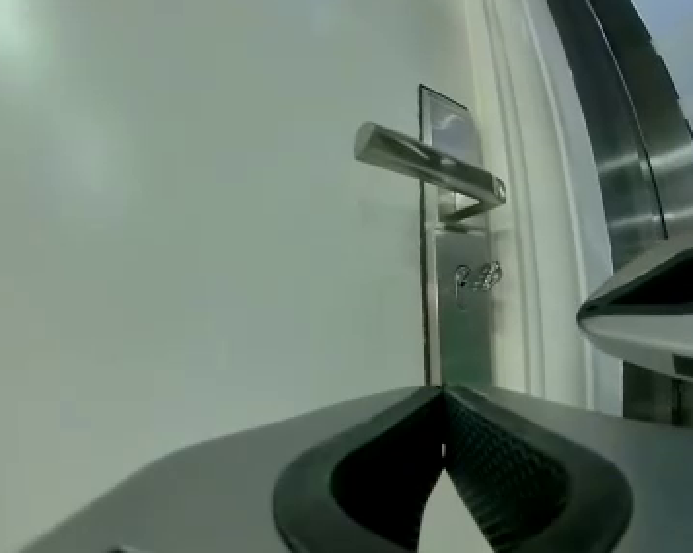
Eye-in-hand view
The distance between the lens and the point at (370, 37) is 9 inches.
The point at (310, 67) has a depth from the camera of 8 inches.
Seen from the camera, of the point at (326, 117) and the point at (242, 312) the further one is the point at (326, 117).
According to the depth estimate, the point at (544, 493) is 2 inches from the camera.
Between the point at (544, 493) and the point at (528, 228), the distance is 10 inches.
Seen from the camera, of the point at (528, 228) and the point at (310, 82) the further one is the point at (528, 228).
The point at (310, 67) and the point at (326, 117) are 2 inches apart.
